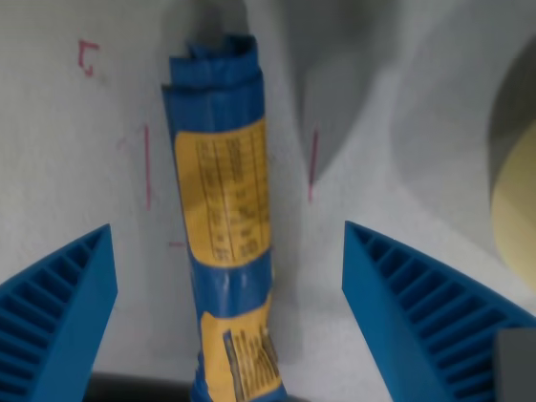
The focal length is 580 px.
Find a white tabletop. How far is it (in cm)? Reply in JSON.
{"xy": [10, 150], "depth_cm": 22.5}
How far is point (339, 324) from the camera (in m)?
0.259
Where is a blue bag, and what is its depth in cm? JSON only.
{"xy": [223, 217], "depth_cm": 19.9}
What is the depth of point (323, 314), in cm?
25.7
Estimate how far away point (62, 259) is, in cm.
12.8
